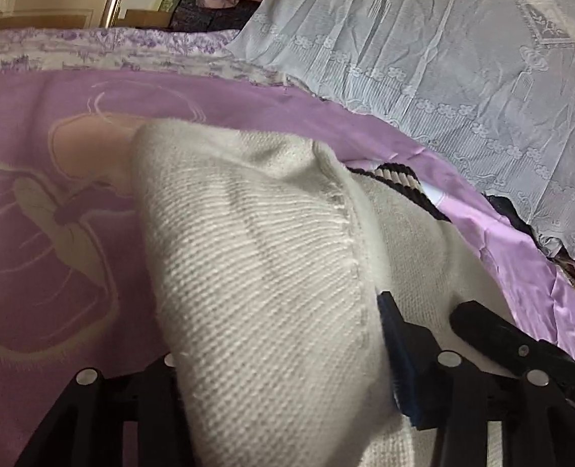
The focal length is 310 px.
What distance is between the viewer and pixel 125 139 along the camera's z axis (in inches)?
10.21

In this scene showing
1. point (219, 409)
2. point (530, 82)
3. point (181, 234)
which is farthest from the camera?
point (530, 82)

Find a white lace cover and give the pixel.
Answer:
(466, 69)

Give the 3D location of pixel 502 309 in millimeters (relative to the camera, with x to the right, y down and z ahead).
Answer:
(121, 45, 142)

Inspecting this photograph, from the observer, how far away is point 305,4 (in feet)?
2.283

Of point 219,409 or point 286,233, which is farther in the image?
point 286,233

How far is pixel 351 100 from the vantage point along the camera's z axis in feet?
2.504

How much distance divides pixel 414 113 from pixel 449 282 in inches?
29.54

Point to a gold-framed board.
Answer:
(47, 6)

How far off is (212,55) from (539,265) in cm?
94.6

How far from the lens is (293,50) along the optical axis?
74.4cm

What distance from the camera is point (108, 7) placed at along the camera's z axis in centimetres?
81.6

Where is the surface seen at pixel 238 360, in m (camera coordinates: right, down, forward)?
(-0.012, 0.032, 0.072)

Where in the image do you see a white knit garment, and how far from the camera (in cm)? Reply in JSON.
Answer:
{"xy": [254, 246], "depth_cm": 9.5}

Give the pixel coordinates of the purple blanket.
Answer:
(11, 246)

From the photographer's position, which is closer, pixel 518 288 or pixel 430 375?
pixel 430 375

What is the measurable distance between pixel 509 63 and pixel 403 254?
2.678 ft

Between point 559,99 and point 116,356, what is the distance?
1.010 m

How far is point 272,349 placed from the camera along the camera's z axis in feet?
0.253

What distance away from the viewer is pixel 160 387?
7.0 centimetres

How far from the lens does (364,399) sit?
0.260ft

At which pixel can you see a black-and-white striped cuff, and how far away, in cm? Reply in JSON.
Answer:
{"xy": [398, 178], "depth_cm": 22.6}
